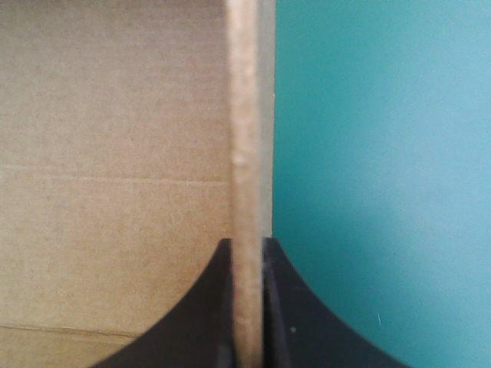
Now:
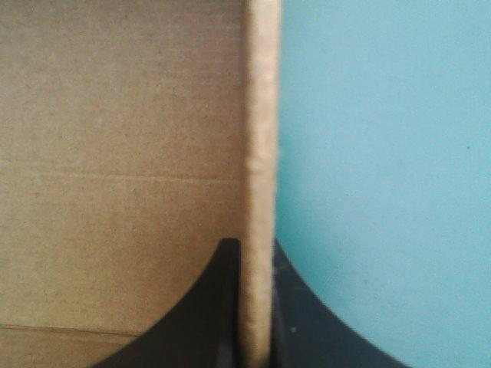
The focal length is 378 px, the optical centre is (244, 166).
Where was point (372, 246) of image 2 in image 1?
[405, 251]
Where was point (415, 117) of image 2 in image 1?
[453, 152]
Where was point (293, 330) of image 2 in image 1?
on the gripper
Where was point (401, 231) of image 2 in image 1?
[432, 242]
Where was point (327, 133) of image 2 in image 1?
[377, 160]
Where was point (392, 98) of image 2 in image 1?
[434, 136]
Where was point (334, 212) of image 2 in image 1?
[376, 221]
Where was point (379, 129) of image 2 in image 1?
[421, 159]
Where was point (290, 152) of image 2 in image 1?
[347, 172]
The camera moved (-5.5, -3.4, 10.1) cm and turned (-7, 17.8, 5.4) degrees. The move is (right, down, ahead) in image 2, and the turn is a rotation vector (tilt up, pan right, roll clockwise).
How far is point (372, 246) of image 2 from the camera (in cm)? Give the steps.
In image 1: (405, 251)
Lens distortion: small
Without the rotation = (405, 251) rotated by (7, -17.8, -5.4) degrees = (282, 190)
Disparity in x = 282 - 372 = -90 px
Pixels from centre = 282 - 244 = 38 px
Depth = (focal length · move right - pixels from centre · move ahead) / disparity = (378 · (-5.5) - 38 · 10.1) / (-90) = (-2079 - 383.8) / (-90) = -2462.8 / (-90) = 27.4 cm
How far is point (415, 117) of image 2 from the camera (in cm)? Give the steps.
In image 1: (453, 152)
Lens distortion: small
Without the rotation = (453, 152) rotated by (7, -17.8, -5.4) degrees = (316, 96)
Disparity in x = 316 - 415 = -99 px
Pixels from centre = 316 - 244 = 72 px
Depth = (focal length · move right - pixels from centre · move ahead) / disparity = (378 · (-5.5) - 72 · 10.1) / (-99) = (-2079 - 727.2) / (-99) = -2806.2 / (-99) = 28.3 cm
